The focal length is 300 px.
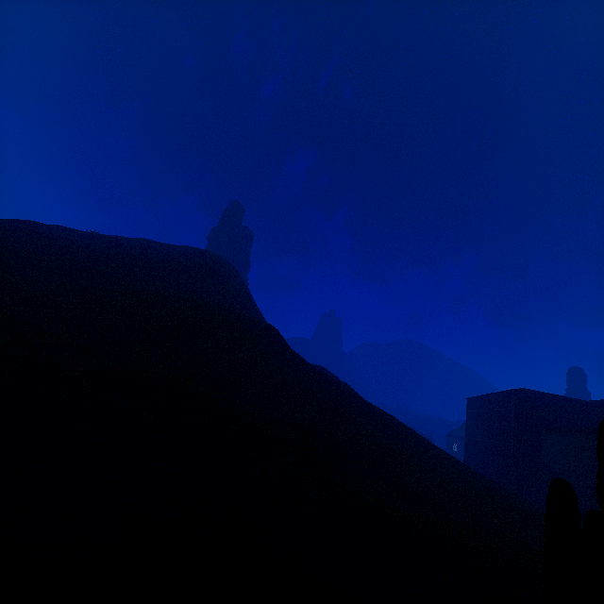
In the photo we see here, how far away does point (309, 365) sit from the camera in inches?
1204

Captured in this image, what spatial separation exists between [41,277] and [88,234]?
59.7 ft

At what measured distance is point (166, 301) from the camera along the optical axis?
2477 centimetres

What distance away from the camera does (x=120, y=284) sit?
26.0 m

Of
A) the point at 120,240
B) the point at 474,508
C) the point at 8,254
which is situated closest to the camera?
the point at 474,508

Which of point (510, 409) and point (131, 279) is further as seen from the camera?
point (510, 409)

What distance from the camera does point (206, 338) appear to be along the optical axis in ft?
73.3

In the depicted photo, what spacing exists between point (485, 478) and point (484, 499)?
515cm

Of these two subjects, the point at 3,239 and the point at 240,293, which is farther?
the point at 240,293

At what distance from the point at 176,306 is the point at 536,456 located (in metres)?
40.8

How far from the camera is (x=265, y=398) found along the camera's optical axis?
23875 millimetres

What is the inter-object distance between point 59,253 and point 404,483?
3424 centimetres

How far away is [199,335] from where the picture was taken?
21.9 metres

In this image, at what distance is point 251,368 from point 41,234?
27.0 metres

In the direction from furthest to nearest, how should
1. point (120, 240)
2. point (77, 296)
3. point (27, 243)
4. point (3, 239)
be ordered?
point (120, 240), point (27, 243), point (3, 239), point (77, 296)

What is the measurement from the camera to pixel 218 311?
1040 inches

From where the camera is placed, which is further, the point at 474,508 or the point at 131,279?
the point at 131,279

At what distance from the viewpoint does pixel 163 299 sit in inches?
988

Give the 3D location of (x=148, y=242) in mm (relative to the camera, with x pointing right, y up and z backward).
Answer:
(-22137, 8651, -43594)

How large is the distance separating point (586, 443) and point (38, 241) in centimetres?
5362

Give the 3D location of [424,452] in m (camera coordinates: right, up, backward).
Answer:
(10.15, -12.50, -25.08)

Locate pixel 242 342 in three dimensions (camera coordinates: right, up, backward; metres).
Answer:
(-5.02, -3.36, -25.31)

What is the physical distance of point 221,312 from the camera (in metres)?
26.6
